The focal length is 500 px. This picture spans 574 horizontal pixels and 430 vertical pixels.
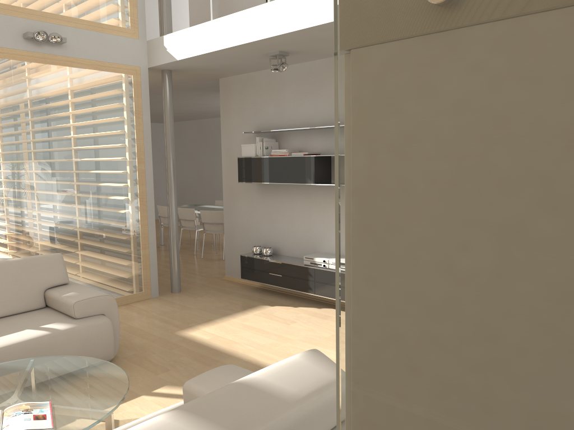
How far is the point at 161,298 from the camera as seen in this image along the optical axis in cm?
592

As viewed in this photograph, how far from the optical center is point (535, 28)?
285 mm

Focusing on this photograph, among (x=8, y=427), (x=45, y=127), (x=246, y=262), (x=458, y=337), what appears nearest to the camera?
(x=458, y=337)

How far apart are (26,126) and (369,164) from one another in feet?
17.0

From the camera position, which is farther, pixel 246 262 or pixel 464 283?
pixel 246 262

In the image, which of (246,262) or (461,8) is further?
(246,262)

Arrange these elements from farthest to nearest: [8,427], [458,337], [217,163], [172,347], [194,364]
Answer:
[217,163], [172,347], [194,364], [8,427], [458,337]

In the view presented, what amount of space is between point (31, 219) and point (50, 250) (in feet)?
1.23

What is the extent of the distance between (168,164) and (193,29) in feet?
5.33

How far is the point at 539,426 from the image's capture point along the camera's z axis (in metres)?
0.30

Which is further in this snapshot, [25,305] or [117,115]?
[117,115]

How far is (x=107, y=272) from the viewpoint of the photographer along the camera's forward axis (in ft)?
18.1

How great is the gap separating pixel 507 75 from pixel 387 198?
113mm

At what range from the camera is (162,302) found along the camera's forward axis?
5.75 m

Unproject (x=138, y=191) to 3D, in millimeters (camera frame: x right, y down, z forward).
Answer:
(-1716, -275, 5730)

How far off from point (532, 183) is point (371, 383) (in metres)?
0.19

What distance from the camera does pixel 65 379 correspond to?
2886mm

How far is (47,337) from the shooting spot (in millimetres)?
3531

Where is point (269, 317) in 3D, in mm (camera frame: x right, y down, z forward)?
(-177, 1060, 5151)

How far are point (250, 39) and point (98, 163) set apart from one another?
84.5 inches

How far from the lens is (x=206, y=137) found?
42.1 ft

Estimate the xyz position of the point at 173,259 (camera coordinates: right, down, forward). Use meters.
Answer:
(-1.39, 0.55, 6.10)

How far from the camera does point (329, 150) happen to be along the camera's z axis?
545cm
